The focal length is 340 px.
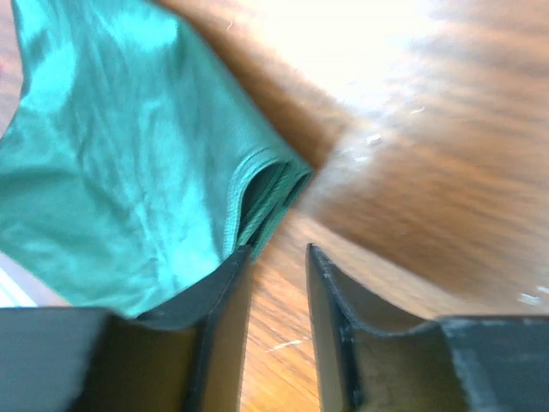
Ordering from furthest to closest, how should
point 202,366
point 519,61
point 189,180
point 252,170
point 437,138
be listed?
1. point 189,180
2. point 252,170
3. point 437,138
4. point 519,61
5. point 202,366

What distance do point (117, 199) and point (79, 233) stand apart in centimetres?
5.6

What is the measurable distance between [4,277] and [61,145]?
515 mm

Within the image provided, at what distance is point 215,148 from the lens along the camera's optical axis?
0.168 m

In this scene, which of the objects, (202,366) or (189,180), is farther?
(189,180)

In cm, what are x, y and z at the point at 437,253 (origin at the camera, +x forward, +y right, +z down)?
(13.9, 6.5, 1.7)

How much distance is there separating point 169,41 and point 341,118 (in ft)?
0.322

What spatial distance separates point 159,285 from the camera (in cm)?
26.9

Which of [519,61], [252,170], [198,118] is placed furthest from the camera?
[198,118]

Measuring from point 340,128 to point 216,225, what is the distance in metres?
0.094

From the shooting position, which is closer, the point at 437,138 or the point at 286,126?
the point at 437,138

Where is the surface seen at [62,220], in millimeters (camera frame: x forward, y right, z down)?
(288, -189, 8)

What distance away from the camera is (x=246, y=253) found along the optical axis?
13.0 cm

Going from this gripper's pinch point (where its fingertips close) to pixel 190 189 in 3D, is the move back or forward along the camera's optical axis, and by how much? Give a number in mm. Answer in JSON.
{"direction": "forward", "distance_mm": 58}

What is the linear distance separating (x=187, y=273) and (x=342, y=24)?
188mm

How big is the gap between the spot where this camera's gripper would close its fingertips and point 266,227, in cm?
2.7

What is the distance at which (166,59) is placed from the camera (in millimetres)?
175

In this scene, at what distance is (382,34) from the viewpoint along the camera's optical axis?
0.393 ft

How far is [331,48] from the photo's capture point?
0.432 feet

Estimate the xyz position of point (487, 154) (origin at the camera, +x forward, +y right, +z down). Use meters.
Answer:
(0.115, 0.071, -0.020)

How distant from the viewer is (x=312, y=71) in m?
0.140

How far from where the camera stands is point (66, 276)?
28.9 centimetres

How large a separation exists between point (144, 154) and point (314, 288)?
16.4 cm

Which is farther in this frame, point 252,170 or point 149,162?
point 149,162

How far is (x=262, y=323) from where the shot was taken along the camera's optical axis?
224 mm

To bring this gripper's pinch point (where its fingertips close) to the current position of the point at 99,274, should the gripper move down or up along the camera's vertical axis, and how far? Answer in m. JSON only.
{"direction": "down", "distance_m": 0.035}

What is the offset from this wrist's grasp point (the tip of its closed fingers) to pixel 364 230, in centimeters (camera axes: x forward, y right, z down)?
(0.5, 3.9, -0.9)
